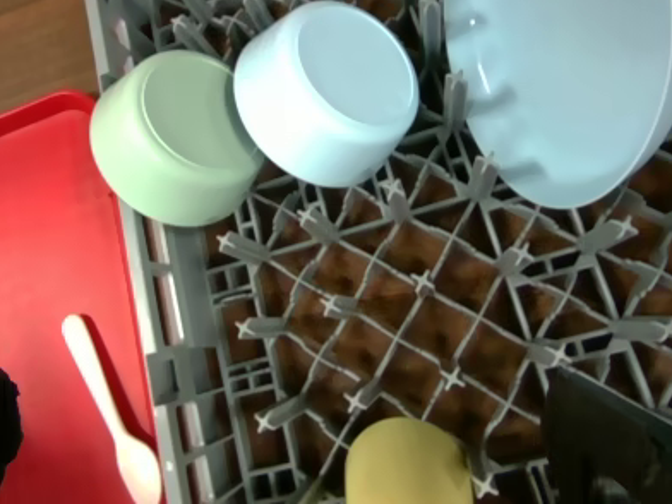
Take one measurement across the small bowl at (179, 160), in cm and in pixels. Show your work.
Actual span ≈ 10.6 cm
Opposite edges: (142, 63), (203, 223)
Apparent span = √((203 - 142)² + (223 - 63)²) = 171 px
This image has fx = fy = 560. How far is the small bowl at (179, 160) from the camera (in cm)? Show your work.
Distance = focal length × actual span / apparent span = 560 × 10.6 / 171 = 34.7 cm
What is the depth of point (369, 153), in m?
0.329
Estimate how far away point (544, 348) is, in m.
0.340
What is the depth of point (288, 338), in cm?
39.3
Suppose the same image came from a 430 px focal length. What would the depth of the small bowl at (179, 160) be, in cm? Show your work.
Distance = focal length × actual span / apparent span = 430 × 10.6 / 171 = 26.7 cm
